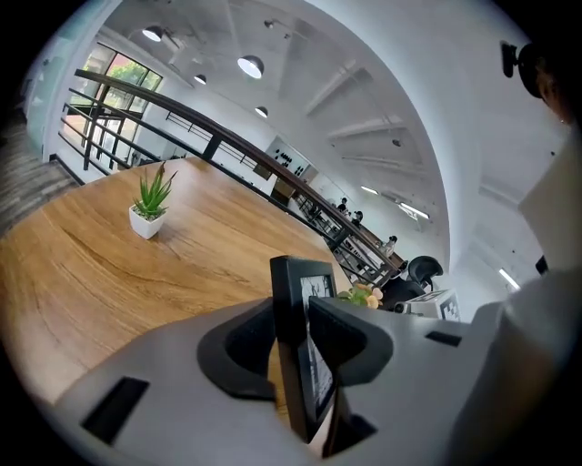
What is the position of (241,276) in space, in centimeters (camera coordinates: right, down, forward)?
(-10.5, 9.5, 26.8)

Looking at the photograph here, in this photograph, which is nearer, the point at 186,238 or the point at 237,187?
the point at 186,238

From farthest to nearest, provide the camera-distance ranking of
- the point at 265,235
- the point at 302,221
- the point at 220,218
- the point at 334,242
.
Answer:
the point at 334,242, the point at 302,221, the point at 265,235, the point at 220,218

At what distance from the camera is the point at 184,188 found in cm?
34.9

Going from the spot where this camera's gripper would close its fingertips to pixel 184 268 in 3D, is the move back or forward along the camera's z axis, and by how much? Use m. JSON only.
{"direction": "forward", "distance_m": 0.082}

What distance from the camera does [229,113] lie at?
158.05 inches

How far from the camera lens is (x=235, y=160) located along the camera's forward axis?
15.991 ft

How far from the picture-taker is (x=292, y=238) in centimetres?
62.4

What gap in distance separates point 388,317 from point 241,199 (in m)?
0.617

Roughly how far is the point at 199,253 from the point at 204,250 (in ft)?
0.045

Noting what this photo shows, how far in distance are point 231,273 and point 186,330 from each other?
22.1 cm

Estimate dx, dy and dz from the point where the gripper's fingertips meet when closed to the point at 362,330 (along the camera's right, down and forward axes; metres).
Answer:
(0.028, -0.002, -0.054)

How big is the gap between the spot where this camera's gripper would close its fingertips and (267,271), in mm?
242

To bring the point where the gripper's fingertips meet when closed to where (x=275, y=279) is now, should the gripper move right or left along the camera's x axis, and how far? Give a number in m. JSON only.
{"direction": "left", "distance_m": 0.021}

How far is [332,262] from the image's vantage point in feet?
2.388

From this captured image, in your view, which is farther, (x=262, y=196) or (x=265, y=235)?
(x=262, y=196)

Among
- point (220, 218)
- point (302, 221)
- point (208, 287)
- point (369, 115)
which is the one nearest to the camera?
point (208, 287)

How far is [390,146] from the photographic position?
2883 mm

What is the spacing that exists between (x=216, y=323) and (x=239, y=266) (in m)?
0.239

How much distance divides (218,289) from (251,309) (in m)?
0.169

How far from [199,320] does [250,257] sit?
279mm

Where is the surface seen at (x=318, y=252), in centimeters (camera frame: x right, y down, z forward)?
(14.2, 11.6, 71.2)

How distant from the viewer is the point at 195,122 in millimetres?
602

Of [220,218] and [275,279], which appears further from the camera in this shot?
[220,218]

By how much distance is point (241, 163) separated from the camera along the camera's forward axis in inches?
196.49

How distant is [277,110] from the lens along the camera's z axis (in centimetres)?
408.5

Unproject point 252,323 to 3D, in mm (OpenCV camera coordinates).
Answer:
(-24, 57, 73)
